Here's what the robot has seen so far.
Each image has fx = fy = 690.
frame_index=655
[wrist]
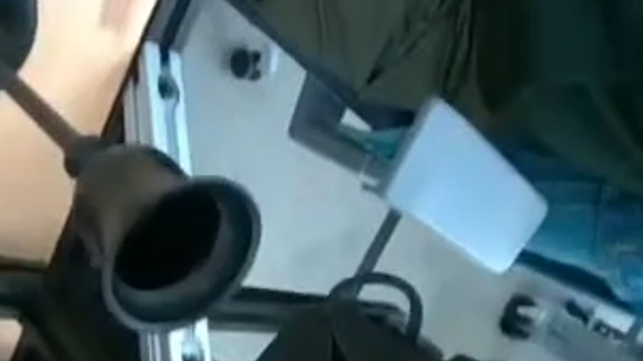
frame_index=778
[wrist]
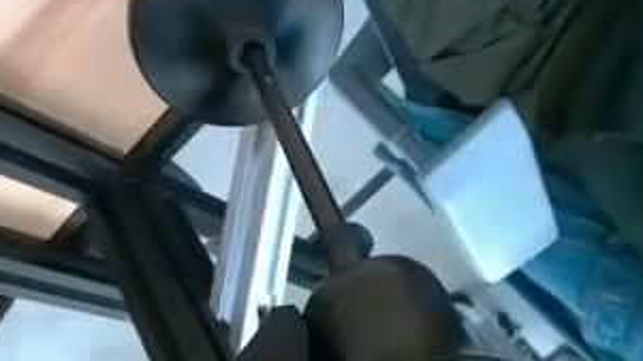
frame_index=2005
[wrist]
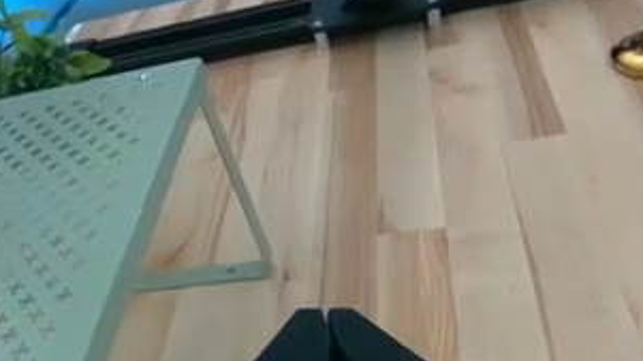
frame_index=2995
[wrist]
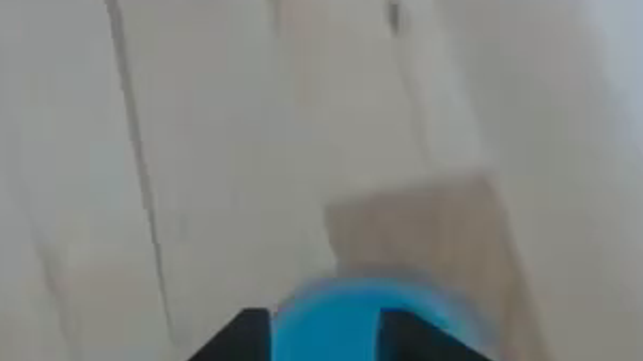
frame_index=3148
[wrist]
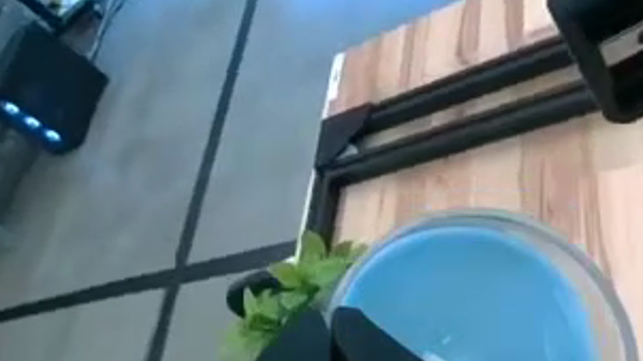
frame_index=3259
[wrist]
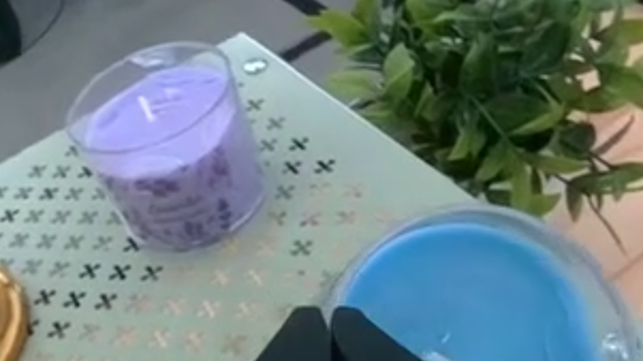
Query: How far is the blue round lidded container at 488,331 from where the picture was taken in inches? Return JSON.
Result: {"estimate_in": 5.1}
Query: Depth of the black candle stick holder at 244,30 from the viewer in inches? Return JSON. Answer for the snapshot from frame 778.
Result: {"estimate_in": 7.2}
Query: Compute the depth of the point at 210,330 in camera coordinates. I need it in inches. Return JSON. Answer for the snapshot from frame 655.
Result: {"estimate_in": 15.6}
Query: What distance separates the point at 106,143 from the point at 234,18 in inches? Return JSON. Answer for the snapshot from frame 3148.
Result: {"estimate_in": 37.4}
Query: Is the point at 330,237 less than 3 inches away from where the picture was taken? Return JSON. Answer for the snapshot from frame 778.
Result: {"estimate": false}
